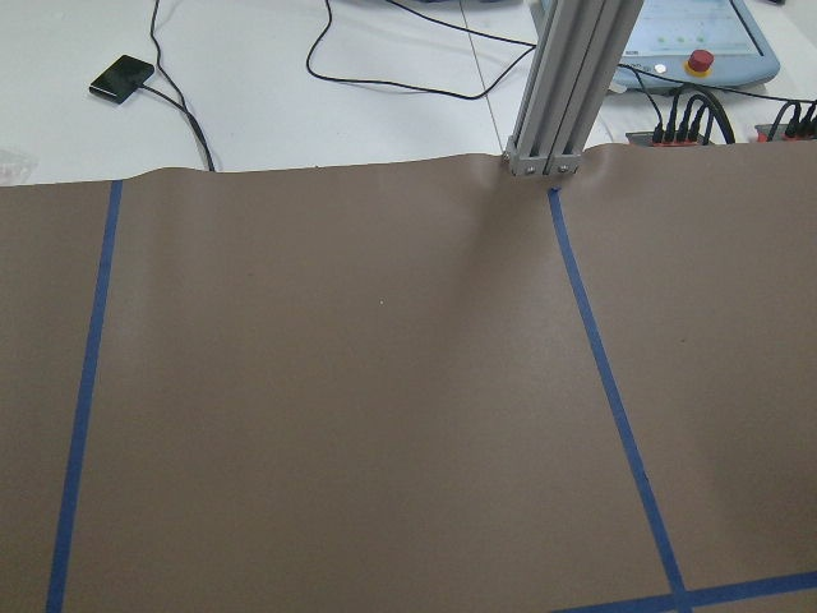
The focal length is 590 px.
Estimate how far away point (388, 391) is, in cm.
45.5
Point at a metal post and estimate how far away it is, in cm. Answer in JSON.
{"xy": [585, 32], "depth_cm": 44.2}
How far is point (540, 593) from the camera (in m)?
0.389
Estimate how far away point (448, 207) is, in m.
0.547
